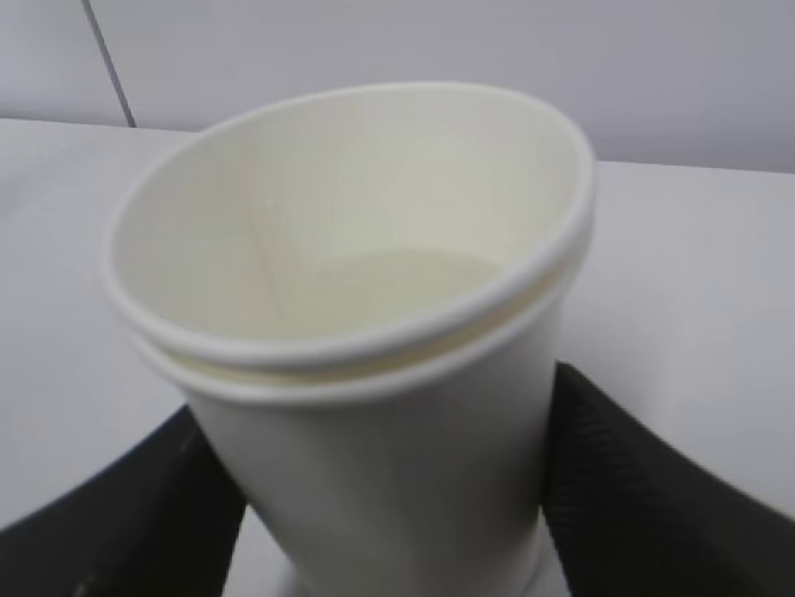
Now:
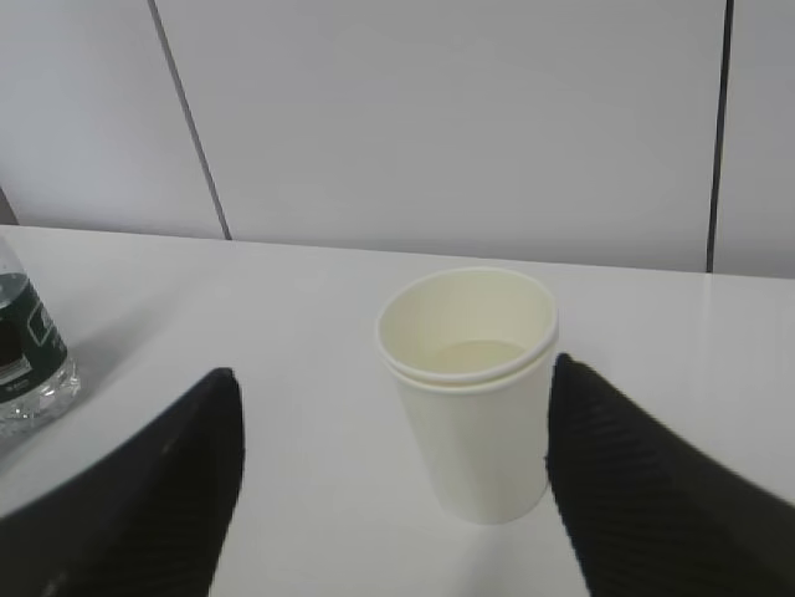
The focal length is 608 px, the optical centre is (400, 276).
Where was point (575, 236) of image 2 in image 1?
[616, 119]
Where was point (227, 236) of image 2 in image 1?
[131, 122]
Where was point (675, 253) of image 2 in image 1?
[777, 146]
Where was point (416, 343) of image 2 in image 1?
[258, 252]
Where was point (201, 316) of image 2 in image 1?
[48, 220]
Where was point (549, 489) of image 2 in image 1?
[543, 578]
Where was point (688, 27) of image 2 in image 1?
out of view
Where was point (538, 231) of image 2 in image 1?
[558, 112]
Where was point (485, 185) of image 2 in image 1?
[479, 34]
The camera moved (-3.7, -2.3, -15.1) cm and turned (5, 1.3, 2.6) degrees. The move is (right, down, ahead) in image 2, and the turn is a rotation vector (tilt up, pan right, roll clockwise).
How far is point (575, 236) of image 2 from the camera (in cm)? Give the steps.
Same point in image 1: (616, 119)
Lens distortion: small
With the camera's turn undone = (616, 119) rotated by (-5, -1.3, -2.6) degrees = (591, 166)
Shift in y = 166 - 236 = -70 px
Pixels from centre = 166 - 276 = -110 px
Depth = (focal length × move down - pixels from centre × move ahead) / shift = (608 × (-2.3) - (-110) × (-15.1)) / (-70) = (-1398.4 - 1661) / (-70) = -3059.4 / (-70) = 43.7 cm
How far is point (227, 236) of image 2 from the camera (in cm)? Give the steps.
Same point in image 1: (131, 122)
Lens distortion: small
With the camera's turn undone = (131, 122) rotated by (-5, -1.3, -2.6) degrees = (114, 189)
Shift in x = 114 - 227 = -113 px
Pixels from centre = 114 - 400 = -286 px
Depth = (focal length × move right - pixels from centre × move ahead) / shift = (608 × (-3.7) - (-286) × (-15.1)) / (-113) = (-2249.6 - 4318.6) / (-113) = -6568.2 / (-113) = 58.1 cm
